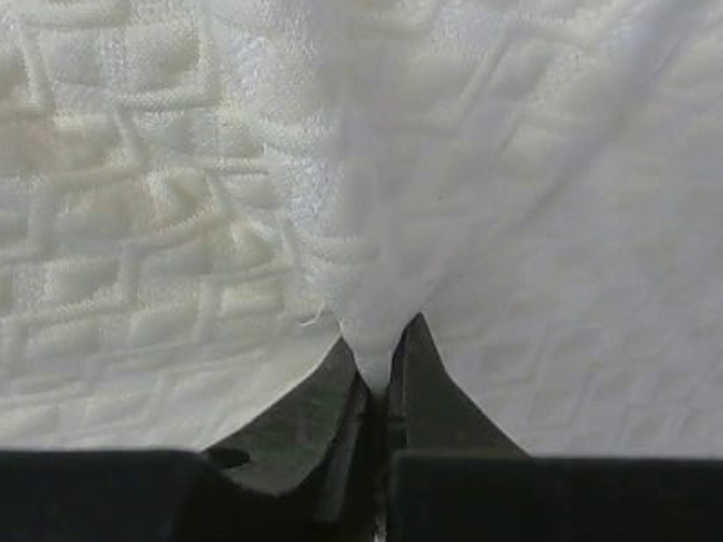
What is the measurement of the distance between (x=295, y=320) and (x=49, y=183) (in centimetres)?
5.4

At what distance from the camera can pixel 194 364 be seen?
15.5 centimetres

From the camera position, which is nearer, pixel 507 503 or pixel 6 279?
pixel 507 503

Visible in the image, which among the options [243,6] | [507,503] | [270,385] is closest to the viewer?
[507,503]

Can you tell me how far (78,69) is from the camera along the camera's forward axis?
0.412 feet

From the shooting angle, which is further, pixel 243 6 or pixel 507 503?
pixel 243 6

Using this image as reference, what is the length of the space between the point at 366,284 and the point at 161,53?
0.056 metres

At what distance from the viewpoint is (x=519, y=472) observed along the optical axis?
34mm

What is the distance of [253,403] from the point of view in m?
0.155

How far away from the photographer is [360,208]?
0.134 meters

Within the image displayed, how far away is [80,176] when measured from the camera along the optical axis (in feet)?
0.449

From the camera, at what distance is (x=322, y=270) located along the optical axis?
13.8cm

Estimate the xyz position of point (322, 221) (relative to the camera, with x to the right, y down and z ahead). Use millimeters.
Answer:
(-7, -9, 134)

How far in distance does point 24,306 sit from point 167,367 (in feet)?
0.099

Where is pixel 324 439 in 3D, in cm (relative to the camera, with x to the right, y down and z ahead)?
(-0.4, 1.9, 8.3)

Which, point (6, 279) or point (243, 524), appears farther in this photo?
point (6, 279)

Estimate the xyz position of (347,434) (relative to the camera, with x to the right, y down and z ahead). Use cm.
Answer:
(-0.1, 1.9, 8.6)

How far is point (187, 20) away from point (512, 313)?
87mm

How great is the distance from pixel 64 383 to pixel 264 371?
42mm

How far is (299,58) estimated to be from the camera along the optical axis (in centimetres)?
12.2

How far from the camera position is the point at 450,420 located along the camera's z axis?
0.089 metres

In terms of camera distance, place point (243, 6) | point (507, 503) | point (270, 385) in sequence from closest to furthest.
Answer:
point (507, 503), point (243, 6), point (270, 385)

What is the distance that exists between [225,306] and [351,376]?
4.9 cm
